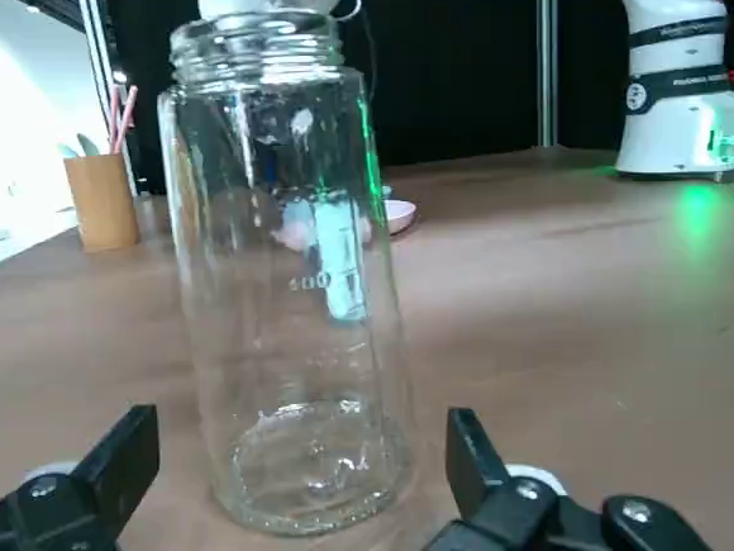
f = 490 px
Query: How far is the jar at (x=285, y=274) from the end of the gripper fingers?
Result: 4.5 cm.
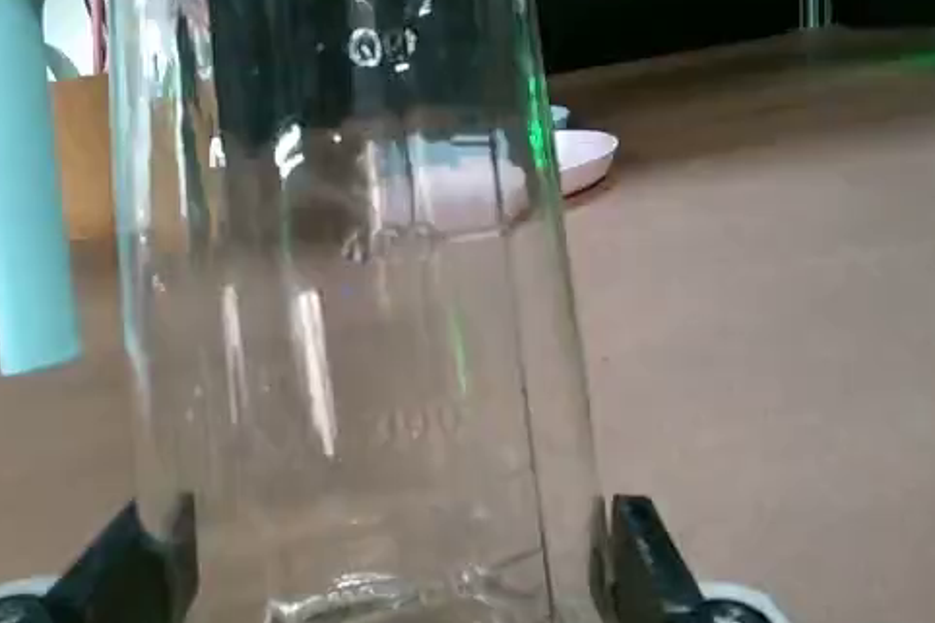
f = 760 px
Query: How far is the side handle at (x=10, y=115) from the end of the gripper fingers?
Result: 11.4 cm.
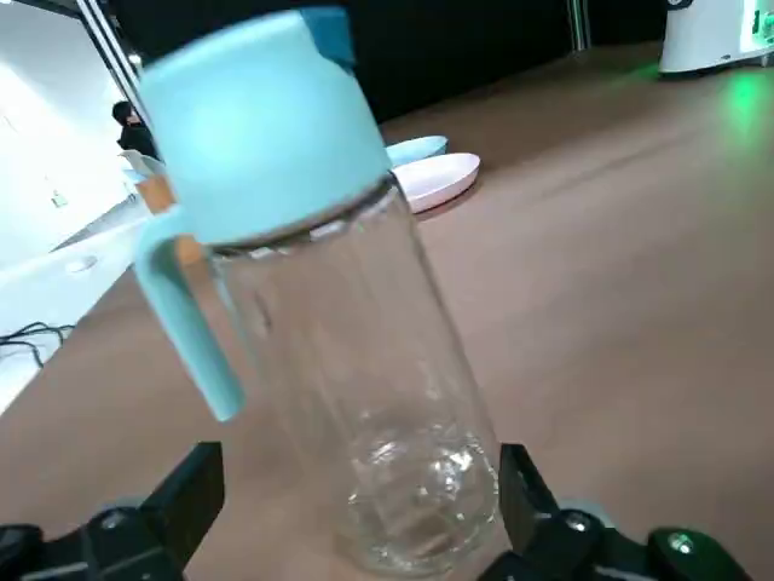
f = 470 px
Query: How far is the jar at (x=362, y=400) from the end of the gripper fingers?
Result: 1.8 cm.
